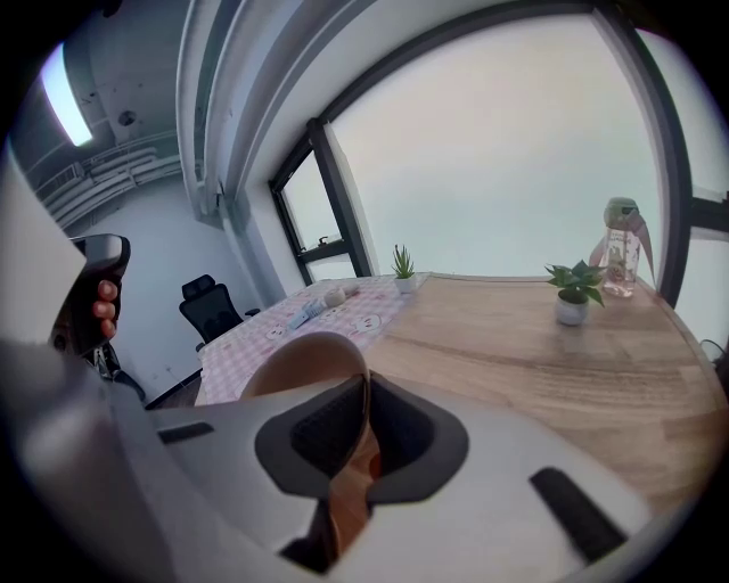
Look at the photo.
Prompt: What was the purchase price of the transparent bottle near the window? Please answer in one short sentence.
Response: The price of the bottle cannot be determined from the photo.

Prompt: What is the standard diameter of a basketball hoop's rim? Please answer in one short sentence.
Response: A standard basketball rim has an inside diameter of about 46 cm (18 inches).

Prompt: what depth is the held bowl @ (300, 362) at
[millimeters] Leave out the unit.
Response: 140

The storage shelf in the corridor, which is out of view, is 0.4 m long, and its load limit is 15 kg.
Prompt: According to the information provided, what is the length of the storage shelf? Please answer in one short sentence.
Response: The storage shelf is 0.4 m long.

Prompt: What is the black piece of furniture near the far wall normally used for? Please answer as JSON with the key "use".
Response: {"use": "sitting"}

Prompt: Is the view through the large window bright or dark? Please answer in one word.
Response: Bright

